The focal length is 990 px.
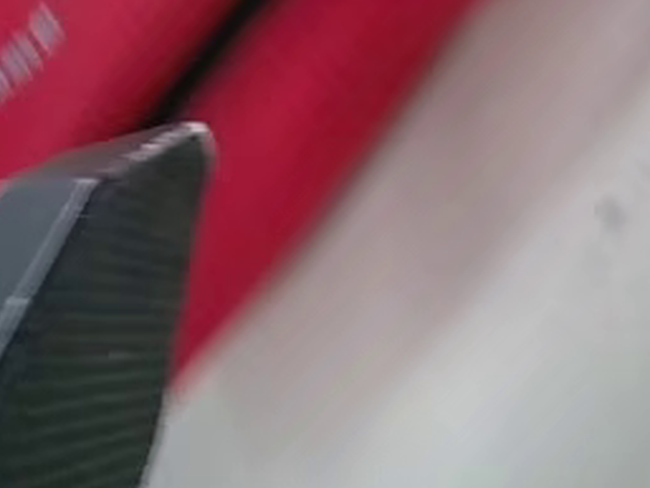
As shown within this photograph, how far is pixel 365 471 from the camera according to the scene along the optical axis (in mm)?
169

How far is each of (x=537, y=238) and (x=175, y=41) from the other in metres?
0.065

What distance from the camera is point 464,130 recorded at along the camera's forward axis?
17.1cm

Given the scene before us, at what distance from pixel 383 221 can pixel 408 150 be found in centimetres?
1.4

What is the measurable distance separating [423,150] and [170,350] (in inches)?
3.70

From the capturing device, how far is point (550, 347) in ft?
0.491

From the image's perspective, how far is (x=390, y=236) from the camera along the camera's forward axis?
6.97 inches

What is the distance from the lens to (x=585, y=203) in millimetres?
150

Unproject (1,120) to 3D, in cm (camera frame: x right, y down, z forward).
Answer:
(-5.6, -2.2, 17.6)

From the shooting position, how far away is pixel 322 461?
176mm

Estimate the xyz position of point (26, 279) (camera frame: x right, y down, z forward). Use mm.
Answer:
(-19, 2, 67)

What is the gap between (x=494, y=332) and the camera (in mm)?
158

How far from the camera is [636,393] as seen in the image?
138 millimetres

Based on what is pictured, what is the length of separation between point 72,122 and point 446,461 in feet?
0.264

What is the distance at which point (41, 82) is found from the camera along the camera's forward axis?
0.558 feet

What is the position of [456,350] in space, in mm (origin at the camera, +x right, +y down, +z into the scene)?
(21, 17, 162)

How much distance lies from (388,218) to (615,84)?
4.9 cm
